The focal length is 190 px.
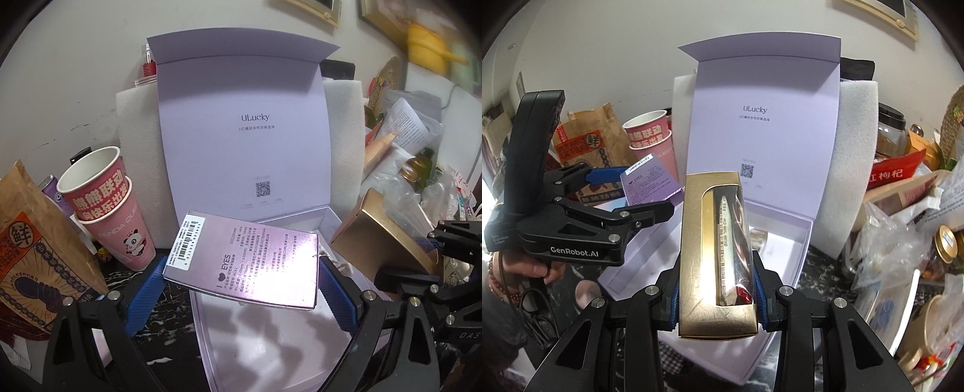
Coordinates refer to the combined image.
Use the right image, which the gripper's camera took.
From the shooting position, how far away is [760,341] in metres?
0.179

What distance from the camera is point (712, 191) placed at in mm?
115

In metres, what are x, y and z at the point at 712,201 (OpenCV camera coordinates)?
(-0.004, -0.003, 0.111)

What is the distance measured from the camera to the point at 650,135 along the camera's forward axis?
11.55 inches

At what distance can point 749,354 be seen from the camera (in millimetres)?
170

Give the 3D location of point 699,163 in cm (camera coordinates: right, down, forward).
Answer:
(-3.4, -7.1, 30.5)

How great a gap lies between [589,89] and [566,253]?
91.1 centimetres

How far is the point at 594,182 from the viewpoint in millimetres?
179

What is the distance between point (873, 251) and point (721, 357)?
21.6 centimetres

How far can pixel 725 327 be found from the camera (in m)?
0.070

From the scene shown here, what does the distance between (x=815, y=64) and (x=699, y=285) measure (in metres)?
0.277

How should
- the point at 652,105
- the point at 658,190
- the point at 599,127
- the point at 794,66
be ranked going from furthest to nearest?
the point at 652,105 > the point at 599,127 > the point at 794,66 > the point at 658,190

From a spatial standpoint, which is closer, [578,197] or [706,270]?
[706,270]

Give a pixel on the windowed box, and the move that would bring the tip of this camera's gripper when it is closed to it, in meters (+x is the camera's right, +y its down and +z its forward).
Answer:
(714,256), offset (-0.004, -0.011, -0.039)

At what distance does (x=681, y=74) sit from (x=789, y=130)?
41.3cm

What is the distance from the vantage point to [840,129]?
0.180 metres

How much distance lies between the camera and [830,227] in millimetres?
224

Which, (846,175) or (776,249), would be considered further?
(776,249)
